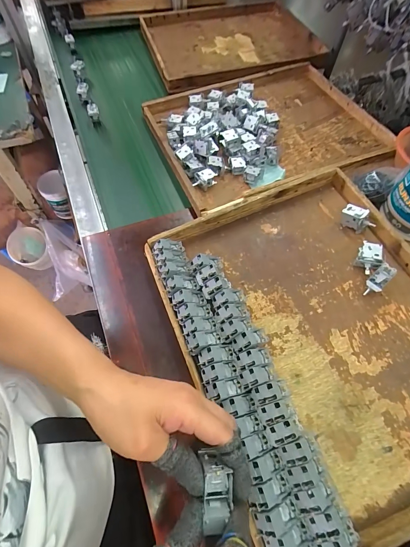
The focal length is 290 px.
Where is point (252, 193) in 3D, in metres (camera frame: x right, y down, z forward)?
(0.091, -0.155, 0.556)

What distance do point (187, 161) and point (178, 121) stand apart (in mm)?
137

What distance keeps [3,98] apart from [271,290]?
854mm

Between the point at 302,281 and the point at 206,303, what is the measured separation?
0.547 ft

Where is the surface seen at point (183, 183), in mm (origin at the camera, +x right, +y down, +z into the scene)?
(-45, -191, 618)

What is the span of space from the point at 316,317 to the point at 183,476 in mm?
313

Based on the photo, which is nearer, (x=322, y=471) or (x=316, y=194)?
(x=322, y=471)

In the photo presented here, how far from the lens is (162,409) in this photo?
228 mm

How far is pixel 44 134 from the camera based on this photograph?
1.240m

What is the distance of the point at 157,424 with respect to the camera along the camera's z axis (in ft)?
0.738

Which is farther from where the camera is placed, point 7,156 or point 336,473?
point 7,156

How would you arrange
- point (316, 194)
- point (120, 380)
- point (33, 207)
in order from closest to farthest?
point (120, 380)
point (316, 194)
point (33, 207)

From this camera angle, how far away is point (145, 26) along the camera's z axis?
0.839 meters

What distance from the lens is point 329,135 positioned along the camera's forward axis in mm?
664

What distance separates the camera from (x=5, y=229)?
107.3 centimetres

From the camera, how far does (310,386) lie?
41.3 centimetres

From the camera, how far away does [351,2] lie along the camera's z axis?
1.956 ft

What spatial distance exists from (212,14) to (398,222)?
29.69 inches

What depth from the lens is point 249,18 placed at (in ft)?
2.696

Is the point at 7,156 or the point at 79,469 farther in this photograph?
the point at 7,156

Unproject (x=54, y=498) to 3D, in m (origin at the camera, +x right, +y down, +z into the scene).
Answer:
(-0.142, 0.212, 0.269)

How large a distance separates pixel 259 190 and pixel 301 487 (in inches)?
18.18

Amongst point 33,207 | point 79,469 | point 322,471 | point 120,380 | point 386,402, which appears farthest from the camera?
point 33,207
